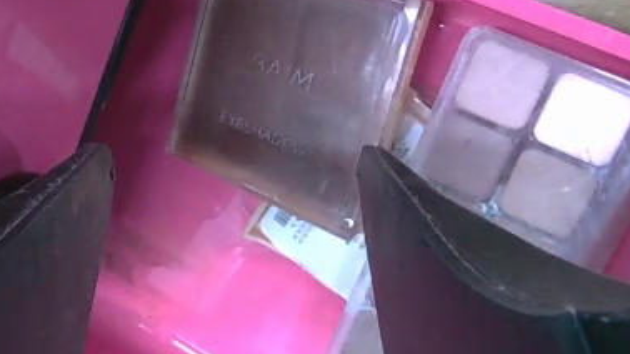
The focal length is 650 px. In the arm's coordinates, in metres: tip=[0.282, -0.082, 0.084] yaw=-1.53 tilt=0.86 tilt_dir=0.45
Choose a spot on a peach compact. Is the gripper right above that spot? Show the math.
Peach compact: pixel (542, 141)
Where the gripper would land: (297, 135)
Gap right in the image ≈ 0.063 m
Gap up in the image ≈ 0.002 m
Image right, in the arm's axes = (cos(yaw), sin(yaw)) = (cos(-1.53), sin(-1.53)) = (0.041, -0.999)
Image up, in the arm's axes = (-sin(yaw), cos(yaw)) = (0.999, 0.041)
Move = gap right · image right + gap up · image up = 0.063 · (0.041, -0.999) + 0.002 · (0.999, 0.041) = (0.005, -0.063) m
New position = tip + move = (0.282, -0.082) + (0.005, -0.063) = (0.287, -0.145) m
Length of the move = √(0.005² + (-0.063)²) = 0.063 m
Lined up (within 0.02 m)? 0.063 ≥ 0.02, so no
